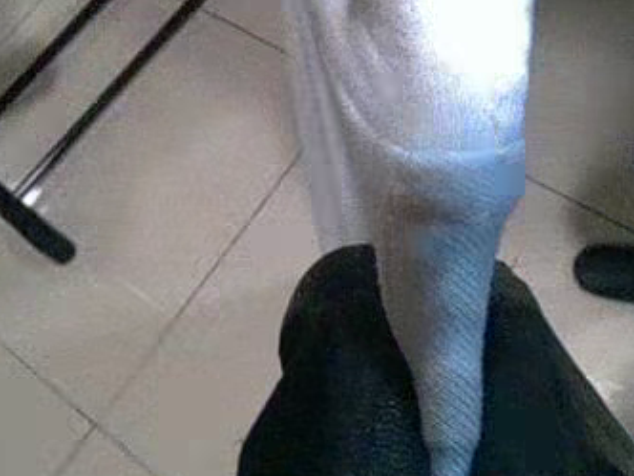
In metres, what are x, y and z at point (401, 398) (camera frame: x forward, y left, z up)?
(0.064, -0.007, -0.013)

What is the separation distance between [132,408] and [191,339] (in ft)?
0.346

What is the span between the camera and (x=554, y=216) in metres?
0.923

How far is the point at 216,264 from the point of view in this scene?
98.4cm

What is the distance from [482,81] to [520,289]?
0.085 ft

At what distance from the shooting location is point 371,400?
64 mm

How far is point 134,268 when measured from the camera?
1.003m

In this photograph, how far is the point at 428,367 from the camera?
6.4 centimetres

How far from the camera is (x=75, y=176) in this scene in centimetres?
107.6

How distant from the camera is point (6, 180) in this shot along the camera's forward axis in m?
1.105

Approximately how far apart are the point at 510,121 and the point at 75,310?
99.6 centimetres

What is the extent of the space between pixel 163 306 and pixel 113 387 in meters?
0.112

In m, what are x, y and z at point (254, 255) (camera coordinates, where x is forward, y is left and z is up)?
(0.979, 0.078, -0.022)

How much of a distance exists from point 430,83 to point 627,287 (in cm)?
85.4

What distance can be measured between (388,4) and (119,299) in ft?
3.179

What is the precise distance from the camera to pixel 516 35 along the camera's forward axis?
0.060 metres

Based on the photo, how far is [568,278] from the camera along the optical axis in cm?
89.2

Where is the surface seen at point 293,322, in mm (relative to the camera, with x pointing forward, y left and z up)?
(81, 3, -9)
